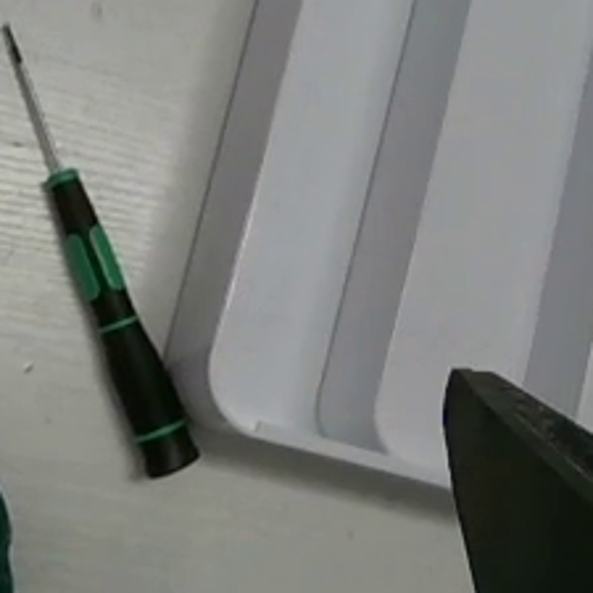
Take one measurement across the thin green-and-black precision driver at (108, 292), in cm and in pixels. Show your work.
Physical size ~ 14.5 cm
Edge pixels: (12, 32), (175, 470)
Size in pixels = sqrt((175 - 12)**2 + (470 - 32)**2) = 467 px
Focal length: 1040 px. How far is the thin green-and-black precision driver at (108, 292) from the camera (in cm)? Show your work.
Depth = focal length * physical size / size in pixels = 1040 * 14.5 / 467 = 32.3 cm
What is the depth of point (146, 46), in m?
0.34
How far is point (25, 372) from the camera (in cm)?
31.7
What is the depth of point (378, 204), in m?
0.35
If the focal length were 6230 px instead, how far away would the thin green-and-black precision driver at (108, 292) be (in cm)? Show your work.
Depth = focal length * physical size / size in pixels = 6230 * 14.5 / 467 = 193.4 cm
